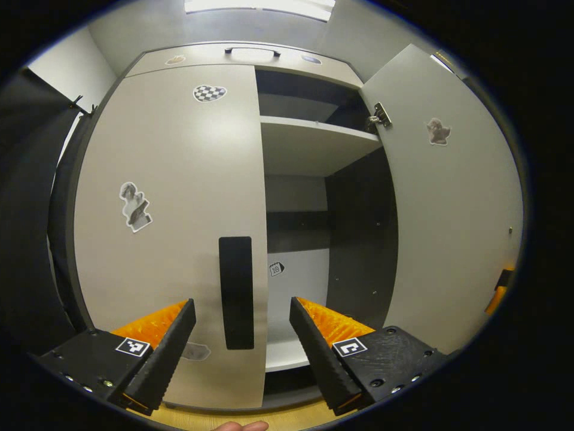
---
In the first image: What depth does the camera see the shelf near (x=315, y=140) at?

29.8 cm

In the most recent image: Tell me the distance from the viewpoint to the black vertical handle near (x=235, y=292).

14.9 cm

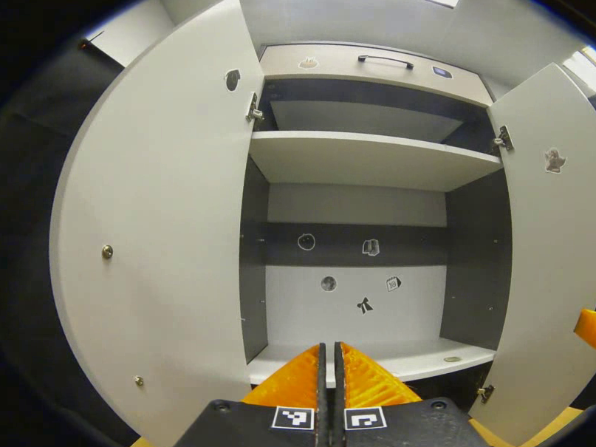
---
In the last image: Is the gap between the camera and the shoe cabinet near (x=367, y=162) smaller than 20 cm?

No

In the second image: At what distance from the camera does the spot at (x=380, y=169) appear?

43.4 cm

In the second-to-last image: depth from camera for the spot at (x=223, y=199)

18.5 cm

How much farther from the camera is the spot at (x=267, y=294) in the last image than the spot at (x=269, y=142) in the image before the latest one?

28.6 cm

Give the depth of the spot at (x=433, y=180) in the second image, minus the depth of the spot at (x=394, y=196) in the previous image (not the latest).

15.6 cm

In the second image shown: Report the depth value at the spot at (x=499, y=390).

19.5 cm

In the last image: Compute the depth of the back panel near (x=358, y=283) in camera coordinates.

55.8 cm

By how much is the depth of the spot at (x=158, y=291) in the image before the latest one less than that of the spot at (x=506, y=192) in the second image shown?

15.2 cm

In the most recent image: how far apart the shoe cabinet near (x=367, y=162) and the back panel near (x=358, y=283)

33.6 cm

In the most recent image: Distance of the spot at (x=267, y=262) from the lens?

58.3 cm

